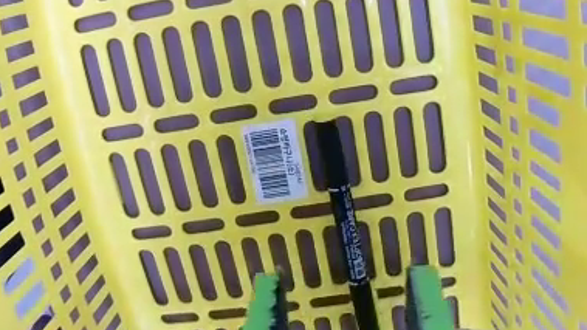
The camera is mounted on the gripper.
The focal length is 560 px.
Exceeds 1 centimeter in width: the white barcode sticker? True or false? true
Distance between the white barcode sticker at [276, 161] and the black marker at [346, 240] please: Somewhere around 4.9 centimeters.
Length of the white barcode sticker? My estimate is 3.8 centimeters.
